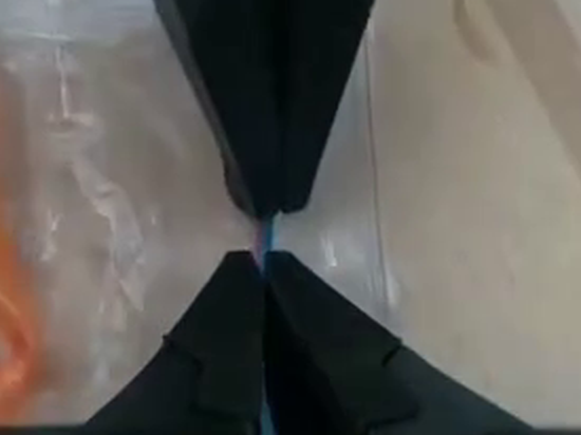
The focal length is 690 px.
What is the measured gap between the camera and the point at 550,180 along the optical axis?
12.7cm

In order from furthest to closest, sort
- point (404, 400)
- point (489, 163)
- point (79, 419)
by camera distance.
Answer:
1. point (489, 163)
2. point (79, 419)
3. point (404, 400)

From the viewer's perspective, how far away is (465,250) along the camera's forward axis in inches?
4.71

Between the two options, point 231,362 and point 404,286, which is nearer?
point 231,362

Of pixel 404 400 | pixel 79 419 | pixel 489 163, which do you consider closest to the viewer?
pixel 404 400

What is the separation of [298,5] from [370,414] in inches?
2.34

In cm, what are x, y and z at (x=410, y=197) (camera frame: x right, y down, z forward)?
(2.0, -0.4, 12.2)

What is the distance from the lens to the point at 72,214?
0.115 meters

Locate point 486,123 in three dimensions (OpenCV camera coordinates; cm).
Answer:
(3.5, -1.7, 12.9)

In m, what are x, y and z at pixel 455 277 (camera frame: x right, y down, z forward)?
(0.027, 0.010, 0.118)

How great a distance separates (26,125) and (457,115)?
3.09 inches

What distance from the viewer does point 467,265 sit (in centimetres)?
11.9

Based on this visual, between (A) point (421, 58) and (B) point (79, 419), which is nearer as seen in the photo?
(B) point (79, 419)

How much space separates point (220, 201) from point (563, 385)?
0.201ft

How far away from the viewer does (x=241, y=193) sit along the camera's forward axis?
0.380 feet

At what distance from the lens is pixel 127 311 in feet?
0.363

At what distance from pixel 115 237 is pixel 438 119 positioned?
0.202ft

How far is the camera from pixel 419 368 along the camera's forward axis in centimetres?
7.3

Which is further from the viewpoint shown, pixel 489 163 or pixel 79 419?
pixel 489 163

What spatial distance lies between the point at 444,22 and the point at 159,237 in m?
0.070

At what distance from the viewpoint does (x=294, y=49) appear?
0.103 meters

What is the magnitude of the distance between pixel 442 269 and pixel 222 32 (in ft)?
0.175

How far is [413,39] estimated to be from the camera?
134 millimetres
